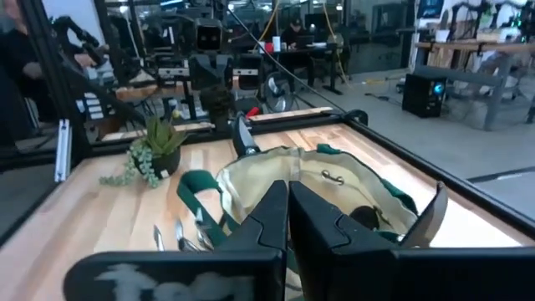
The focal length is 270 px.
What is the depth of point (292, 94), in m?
3.808
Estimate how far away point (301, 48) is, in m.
4.341
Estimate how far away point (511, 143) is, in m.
2.504
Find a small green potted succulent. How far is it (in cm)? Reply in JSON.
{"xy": [153, 153], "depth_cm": 53.5}
